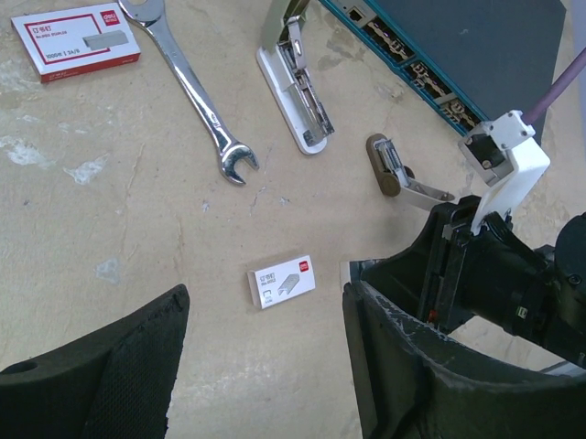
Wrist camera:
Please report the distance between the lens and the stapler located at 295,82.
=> 33.6 centimeters from the camera.
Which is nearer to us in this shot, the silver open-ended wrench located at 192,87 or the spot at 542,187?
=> The silver open-ended wrench located at 192,87 is closest.
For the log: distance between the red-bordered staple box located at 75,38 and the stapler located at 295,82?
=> Just about 16.5 centimeters.
